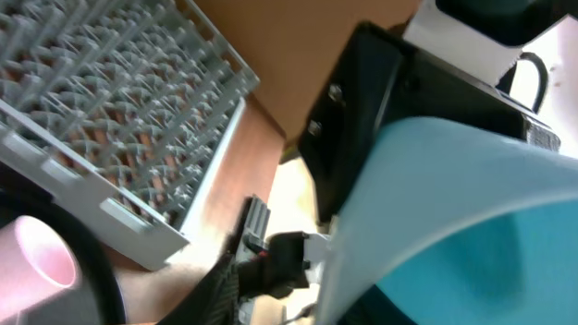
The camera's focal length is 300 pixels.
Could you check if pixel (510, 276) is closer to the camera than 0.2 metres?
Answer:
Yes
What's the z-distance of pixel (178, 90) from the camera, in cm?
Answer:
61.8 centimetres
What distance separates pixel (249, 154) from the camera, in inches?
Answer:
29.6 inches
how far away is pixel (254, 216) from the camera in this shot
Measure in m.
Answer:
0.627 metres
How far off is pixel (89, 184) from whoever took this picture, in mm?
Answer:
327 millimetres
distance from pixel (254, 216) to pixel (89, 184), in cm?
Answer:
34.6 centimetres
